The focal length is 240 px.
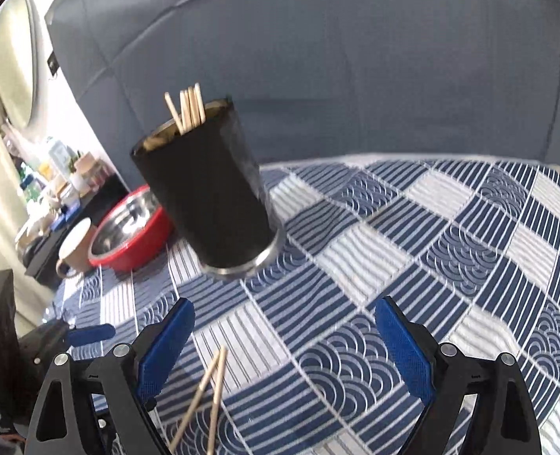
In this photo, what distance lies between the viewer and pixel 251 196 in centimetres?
21.8

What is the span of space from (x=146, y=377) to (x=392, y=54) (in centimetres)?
36.3

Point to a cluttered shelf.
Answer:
(54, 177)

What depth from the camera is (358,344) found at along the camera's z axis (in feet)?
0.569

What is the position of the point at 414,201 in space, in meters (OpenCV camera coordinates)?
(0.165, -0.033, 0.264)

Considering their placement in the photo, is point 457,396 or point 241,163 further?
point 241,163

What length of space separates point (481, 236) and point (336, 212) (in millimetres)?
180

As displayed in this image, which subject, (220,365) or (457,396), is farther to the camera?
(220,365)

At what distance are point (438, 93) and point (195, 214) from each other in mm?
334

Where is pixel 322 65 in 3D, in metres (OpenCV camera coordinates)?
(0.054, -0.212, 0.262)

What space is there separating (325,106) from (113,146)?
491 millimetres

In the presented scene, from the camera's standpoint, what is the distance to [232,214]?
21.5 centimetres

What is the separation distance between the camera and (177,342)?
0.087 meters

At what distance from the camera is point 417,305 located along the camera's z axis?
0.179 m

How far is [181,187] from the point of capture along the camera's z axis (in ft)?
0.605

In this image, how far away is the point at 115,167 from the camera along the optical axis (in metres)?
0.517

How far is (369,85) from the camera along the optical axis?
26.5cm

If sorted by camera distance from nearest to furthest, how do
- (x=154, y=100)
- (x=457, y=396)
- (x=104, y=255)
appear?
1. (x=457, y=396)
2. (x=104, y=255)
3. (x=154, y=100)
